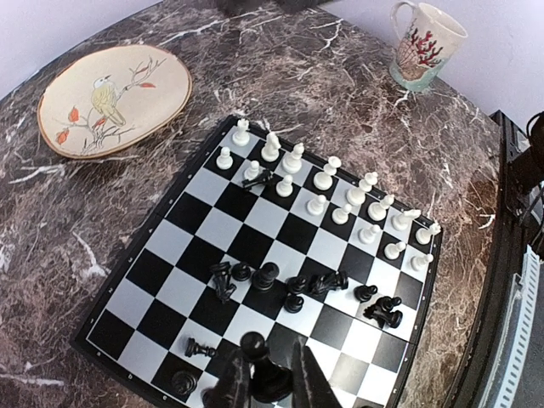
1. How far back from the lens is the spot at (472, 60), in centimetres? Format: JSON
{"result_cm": 47.1}
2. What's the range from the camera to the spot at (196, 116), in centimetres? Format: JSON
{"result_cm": 33.0}
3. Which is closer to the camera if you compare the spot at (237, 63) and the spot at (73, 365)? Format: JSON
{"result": "spot at (73, 365)"}
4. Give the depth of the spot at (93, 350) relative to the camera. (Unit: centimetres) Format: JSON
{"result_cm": 18.8}
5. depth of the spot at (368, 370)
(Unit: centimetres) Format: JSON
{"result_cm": 21.5}
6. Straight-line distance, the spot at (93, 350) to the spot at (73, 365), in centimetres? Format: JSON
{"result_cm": 3.6}
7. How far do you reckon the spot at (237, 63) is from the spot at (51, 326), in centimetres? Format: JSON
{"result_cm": 39.9}
